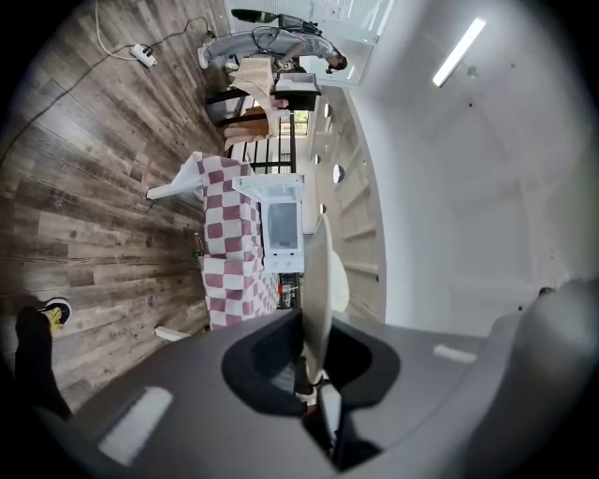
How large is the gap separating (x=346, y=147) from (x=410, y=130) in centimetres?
296.1

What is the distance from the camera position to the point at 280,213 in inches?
33.29

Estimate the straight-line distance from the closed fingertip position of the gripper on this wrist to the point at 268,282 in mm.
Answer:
954

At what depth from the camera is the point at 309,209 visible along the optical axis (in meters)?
5.897

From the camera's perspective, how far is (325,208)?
5.945 m

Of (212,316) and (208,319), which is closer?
(212,316)

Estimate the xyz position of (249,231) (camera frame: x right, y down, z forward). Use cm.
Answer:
(-25.2, -3.6, 65.2)

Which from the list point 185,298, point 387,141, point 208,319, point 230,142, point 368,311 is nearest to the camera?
point 185,298

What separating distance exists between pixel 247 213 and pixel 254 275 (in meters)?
0.310

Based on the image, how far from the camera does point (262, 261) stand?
86.7 centimetres

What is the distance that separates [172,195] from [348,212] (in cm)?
586.2

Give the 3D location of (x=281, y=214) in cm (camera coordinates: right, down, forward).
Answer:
(-12.7, -14.9, 84.6)

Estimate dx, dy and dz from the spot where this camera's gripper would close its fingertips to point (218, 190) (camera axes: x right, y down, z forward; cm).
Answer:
(-41.8, -29.4, 50.6)

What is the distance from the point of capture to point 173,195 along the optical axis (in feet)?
2.918

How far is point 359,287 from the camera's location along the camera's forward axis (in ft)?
16.250

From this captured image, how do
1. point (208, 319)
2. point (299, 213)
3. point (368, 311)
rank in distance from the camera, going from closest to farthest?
point (299, 213)
point (208, 319)
point (368, 311)

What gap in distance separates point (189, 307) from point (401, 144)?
376.8 cm

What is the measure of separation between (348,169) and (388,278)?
15.255 feet

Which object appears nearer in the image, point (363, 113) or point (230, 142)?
point (230, 142)

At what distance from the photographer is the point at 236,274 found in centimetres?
58.4

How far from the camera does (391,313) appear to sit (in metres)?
1.690

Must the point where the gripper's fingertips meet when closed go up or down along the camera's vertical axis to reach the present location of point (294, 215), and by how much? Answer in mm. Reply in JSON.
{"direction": "up", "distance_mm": 196}

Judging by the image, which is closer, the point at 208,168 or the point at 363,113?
the point at 208,168

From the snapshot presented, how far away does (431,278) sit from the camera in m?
1.745

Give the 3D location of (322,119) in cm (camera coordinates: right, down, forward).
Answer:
(73.6, -434.6, 418.1)

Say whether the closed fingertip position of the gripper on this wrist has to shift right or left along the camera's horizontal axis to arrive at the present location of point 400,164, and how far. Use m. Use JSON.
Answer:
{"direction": "right", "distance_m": 1.604}

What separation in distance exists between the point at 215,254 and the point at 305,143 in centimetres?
686.7
